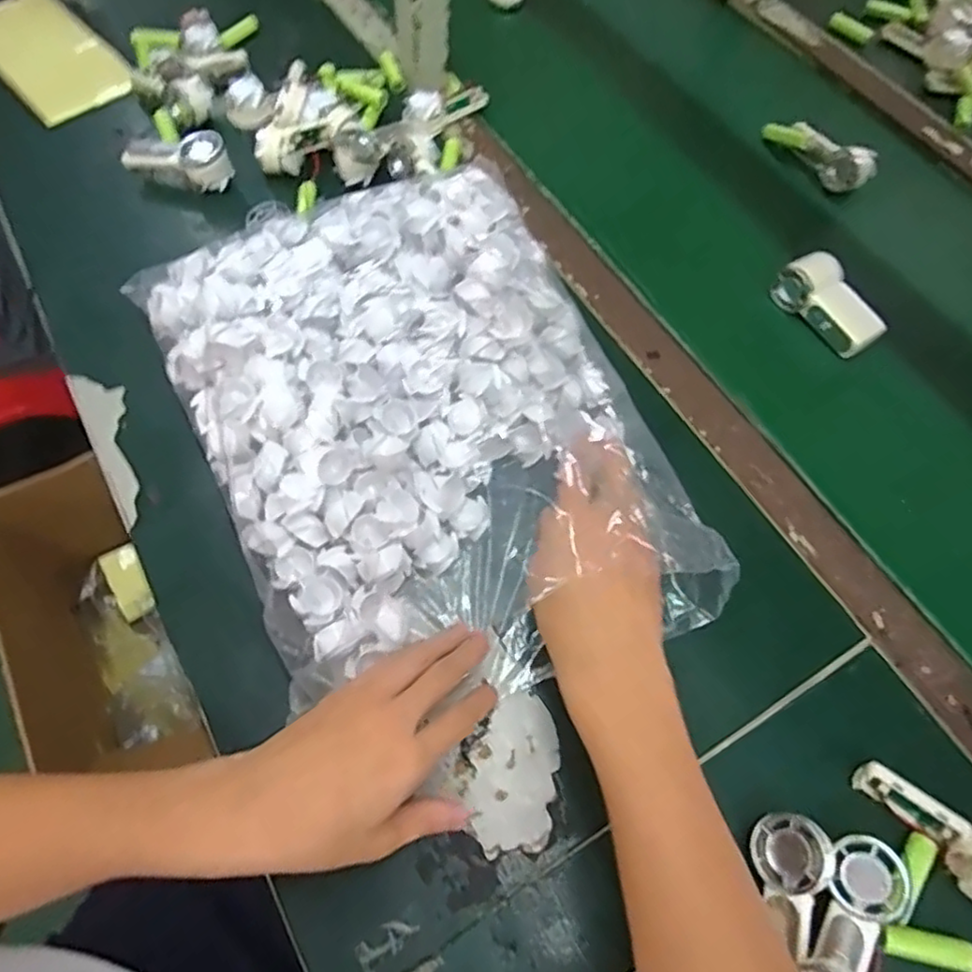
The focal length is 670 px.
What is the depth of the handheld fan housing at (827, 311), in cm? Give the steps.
Endpoints: (791, 261), (861, 352)
Physical span ≈ 9.8 cm
Span in the image = sqrt((861 - 791)^2 + (352 - 261)^2) = 115 px
Distance from the camera = focal length * physical span / span in the image = 670 * 9.8 / 115 = 57.1 cm
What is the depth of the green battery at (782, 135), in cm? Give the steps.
Endpoints: (761, 130), (808, 144)
Physical span ≈ 5.1 cm
Span in the image = sqrt((808 - 761)^2 + (144 - 130)^2) = 49 px
Distance from the camera = focal length * physical span / span in the image = 670 * 5.1 / 49 = 69.7 cm
